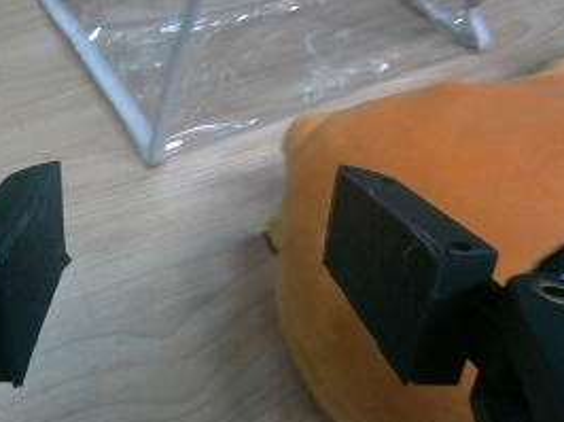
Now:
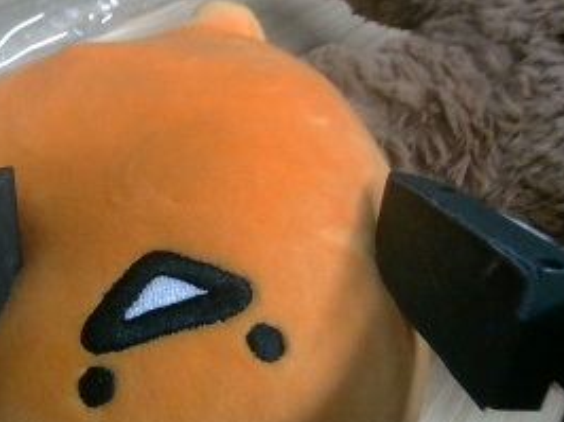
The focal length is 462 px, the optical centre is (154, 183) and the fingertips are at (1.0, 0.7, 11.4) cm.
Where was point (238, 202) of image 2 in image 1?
out of view
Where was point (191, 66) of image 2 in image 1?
out of view
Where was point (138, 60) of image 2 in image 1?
[523, 98]
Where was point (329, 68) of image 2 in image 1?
out of view
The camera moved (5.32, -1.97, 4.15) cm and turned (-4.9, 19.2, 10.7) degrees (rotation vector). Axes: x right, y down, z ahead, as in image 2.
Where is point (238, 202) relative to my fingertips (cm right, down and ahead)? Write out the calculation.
Match in image 1: out of view, so can't triangulate
Depth ≈ 8.9 cm
Right of the camera = (x - centre x) × depth / focal length = (238 - 154) × 8.9 / 462 = 1.6 cm
Down from the camera = (y - centre y) × depth / focal length = (202 - 183) × 8.9 / 462 = 0.4 cm
From the fingertips = (right, down, depth) - fingertips = (1.6, 0.4, 8.9) - (1.0, 0.7, 11.4) = (0.6, -0.3, -2.5) cm
Is that point where the fingertips would close? maybe
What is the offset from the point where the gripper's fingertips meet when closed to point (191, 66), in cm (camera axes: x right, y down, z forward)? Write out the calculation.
Match in image 1: out of view, so can't triangulate
Depth ≈ 10.5 cm
Right of the camera = (x - centre x) × depth / focal length = (191 - 154) × 10.5 / 462 = 0.8 cm
Down from the camera = (y - centre y) × depth / focal length = (66 - 183) × 10.5 / 462 = -2.7 cm
From the fingertips = (right, down, depth) - fingertips = (0.8, -2.7, 10.5) - (1.0, 0.7, 11.4) = (-0.2, -3.4, -0.9) cm
Is that point where the fingertips would close? no
